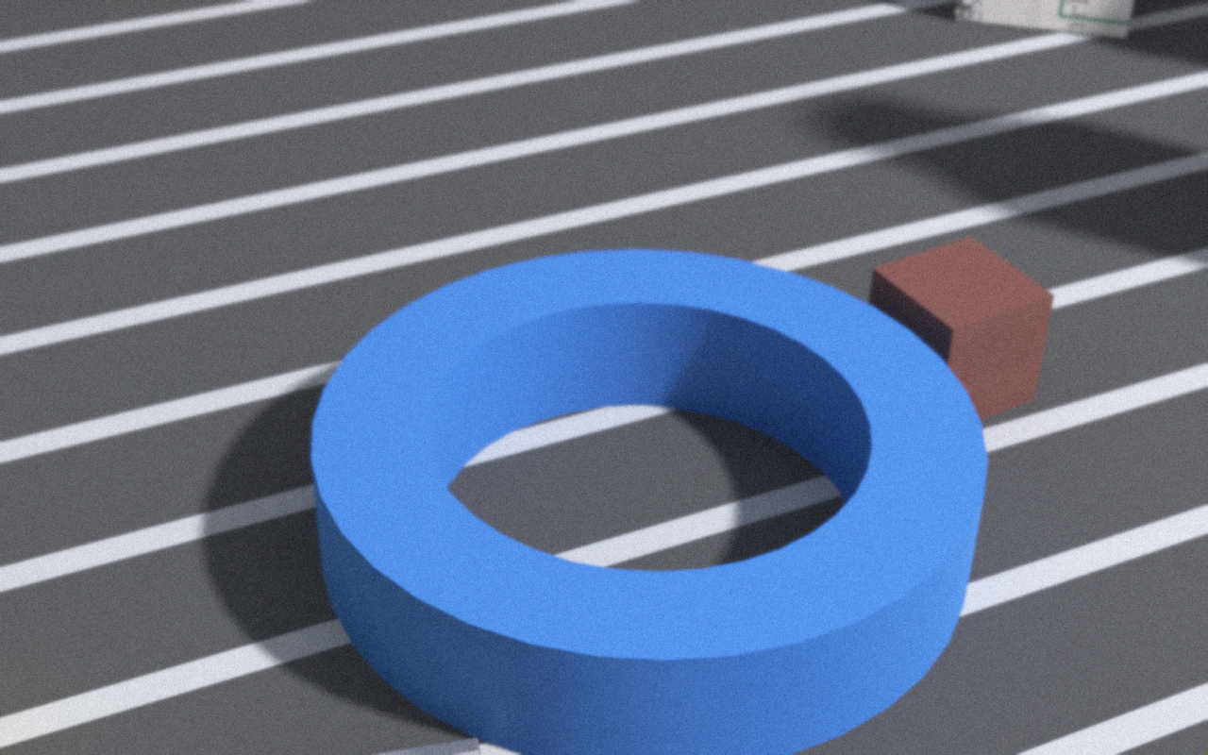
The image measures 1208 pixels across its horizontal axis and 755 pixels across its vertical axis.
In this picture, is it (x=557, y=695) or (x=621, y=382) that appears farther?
(x=621, y=382)

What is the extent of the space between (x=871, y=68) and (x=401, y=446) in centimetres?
22.7

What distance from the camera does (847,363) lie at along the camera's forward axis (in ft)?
1.05

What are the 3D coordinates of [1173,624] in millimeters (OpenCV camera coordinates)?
(96, 42, 302)

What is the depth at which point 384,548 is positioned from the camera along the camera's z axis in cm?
27.8

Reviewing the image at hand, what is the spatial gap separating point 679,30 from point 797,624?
0.26 metres

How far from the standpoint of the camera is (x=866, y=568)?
276 mm

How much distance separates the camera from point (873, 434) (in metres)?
0.30

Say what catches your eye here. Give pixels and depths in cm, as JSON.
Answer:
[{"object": "block", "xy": [971, 318], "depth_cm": 33.3}]

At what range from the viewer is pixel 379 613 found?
279 mm

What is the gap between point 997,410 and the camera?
13.76 inches

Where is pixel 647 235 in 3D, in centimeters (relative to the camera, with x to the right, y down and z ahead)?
(1.0, -3.2, 40.3)

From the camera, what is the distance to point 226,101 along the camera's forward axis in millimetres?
454

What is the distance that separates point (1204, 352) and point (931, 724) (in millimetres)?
128

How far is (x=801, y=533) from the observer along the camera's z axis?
1.048ft

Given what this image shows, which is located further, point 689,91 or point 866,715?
point 689,91

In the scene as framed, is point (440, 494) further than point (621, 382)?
No

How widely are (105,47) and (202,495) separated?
0.20m
